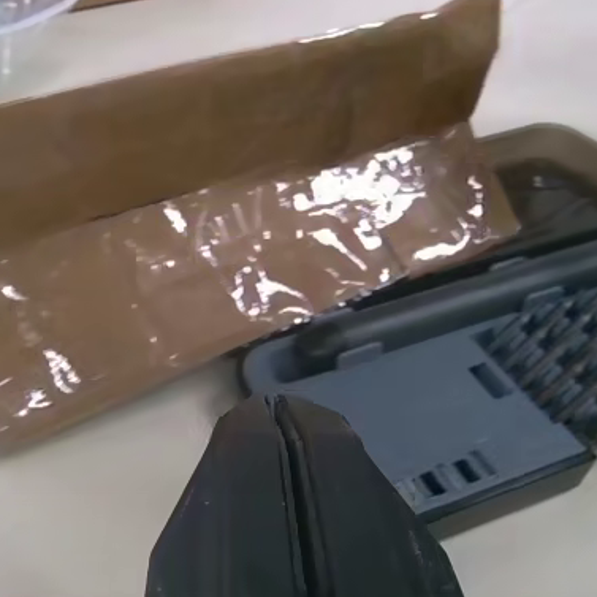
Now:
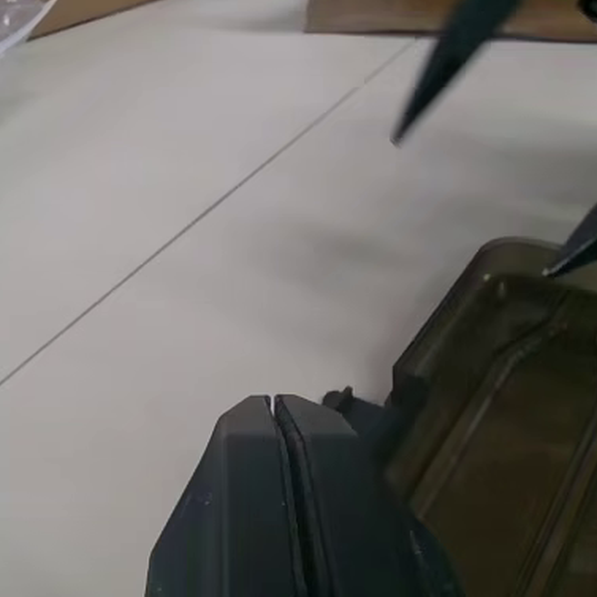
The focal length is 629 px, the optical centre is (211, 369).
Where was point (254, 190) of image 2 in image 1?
hidden
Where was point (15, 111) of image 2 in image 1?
[51, 78]
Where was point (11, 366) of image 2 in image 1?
hidden
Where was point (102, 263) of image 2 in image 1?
hidden
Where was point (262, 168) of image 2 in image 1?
hidden
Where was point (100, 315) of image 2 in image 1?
hidden
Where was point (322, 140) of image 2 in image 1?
hidden
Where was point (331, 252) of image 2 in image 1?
hidden
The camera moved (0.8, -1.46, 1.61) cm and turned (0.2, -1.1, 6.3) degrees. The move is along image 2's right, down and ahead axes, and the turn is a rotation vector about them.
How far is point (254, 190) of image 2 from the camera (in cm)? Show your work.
Same point in image 1: hidden, so can't triangulate
Depth ~ 30.2 cm
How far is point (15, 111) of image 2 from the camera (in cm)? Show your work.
Same point in image 1: (51, 78)
Lens distortion: small
Corrected for the turn = (51, 78) rotated by (-0.2, 1.1, -6.3) degrees = (33, 101)
Shift in x = 33 - 15 = 18 px
Pixels from centre = 33 - 211 = -178 px
Depth = (focal length * move right - pixels from centre * move ahead) / shift = (629 * 0.8 - (-178) * 1.61) / 18 = (503.2 - (-286.58)) / 18 = 789.78 / 18 = 43.9 cm
